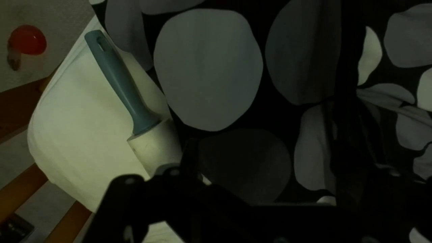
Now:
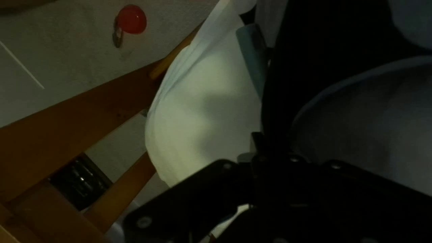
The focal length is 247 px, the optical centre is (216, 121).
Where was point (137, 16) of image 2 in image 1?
[34, 36]
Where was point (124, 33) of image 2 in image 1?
[21, 54]
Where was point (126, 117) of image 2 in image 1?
[11, 129]
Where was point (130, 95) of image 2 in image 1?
[15, 108]
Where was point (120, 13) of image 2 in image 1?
[14, 34]
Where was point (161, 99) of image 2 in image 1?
[37, 103]
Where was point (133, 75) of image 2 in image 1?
[19, 89]
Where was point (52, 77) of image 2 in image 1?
out of view
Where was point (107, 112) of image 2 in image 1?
out of view
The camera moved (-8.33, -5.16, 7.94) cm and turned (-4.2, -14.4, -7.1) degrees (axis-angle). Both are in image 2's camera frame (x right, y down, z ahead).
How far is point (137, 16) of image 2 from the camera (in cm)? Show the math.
In image 1: (34, 36)
Lens distortion: small
With the camera's turn undone = (34, 36) rotated by (4.2, 14.4, 7.1) degrees = (124, 12)
Disparity in x = 124 - 137 = -13 px
Pixels from centre = 124 - 216 = -92 px
Depth = (focal length · move right - pixels from centre · move ahead) / disparity = (247 · (-8.33) - (-92) · 7.94) / (-13) = (-2057.51 - (-730.48)) / (-13) = -1327.03 / (-13) = 102.1 cm
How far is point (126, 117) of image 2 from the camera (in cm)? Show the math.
In image 1: (11, 129)
Lens distortion: small
With the camera's turn undone = (11, 129) rotated by (4.2, 14.4, 7.1) degrees = (100, 93)
Disparity in x = 100 - 126 = -26 px
Pixels from centre = 100 - 216 = -116 px
Depth = (focal length · move right - pixels from centre · move ahead) / disparity = (247 · (-8.33) - (-116) · 7.94) / (-26) = (-2057.51 - (-921.04)) / (-26) = -1136.47 / (-26) = 43.7 cm
